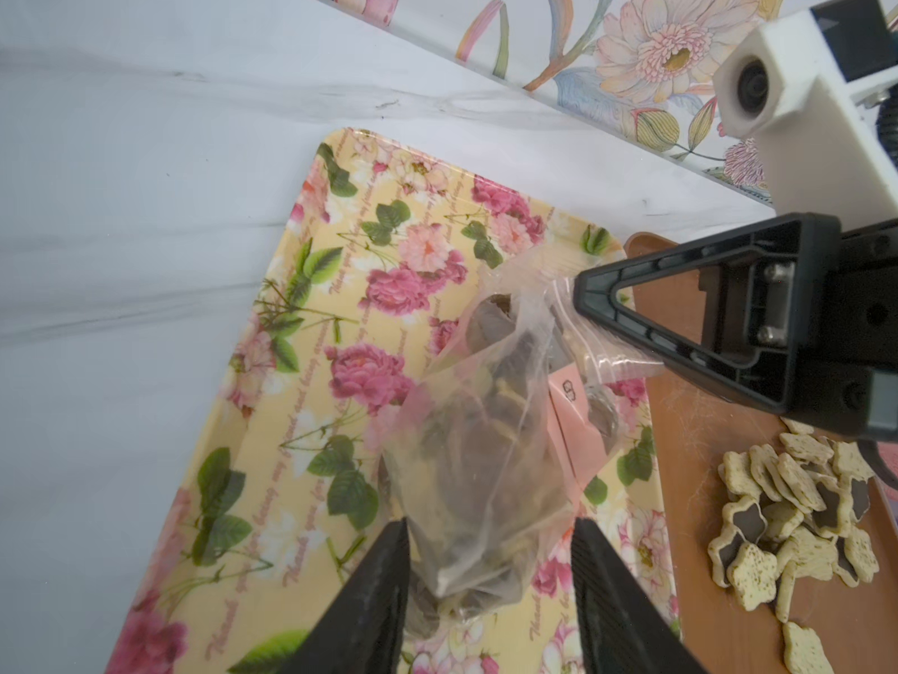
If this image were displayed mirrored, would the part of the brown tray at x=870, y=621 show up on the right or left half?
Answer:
Left
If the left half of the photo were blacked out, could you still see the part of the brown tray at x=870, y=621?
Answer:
Yes
